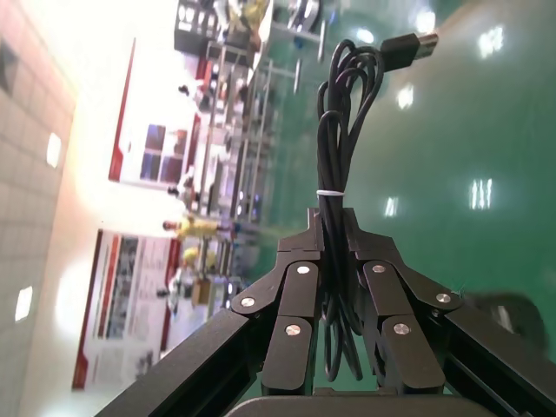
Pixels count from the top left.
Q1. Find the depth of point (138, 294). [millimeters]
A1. Approximately 4672 millimeters.

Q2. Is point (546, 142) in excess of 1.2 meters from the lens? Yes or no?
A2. No.

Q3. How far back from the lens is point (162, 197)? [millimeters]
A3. Approximately 4614 millimeters.

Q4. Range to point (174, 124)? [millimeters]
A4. Approximately 4494 millimeters.

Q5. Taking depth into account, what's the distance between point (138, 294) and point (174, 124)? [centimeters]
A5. Approximately 207 centimeters.

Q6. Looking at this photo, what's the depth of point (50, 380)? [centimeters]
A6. Approximately 481 centimeters.

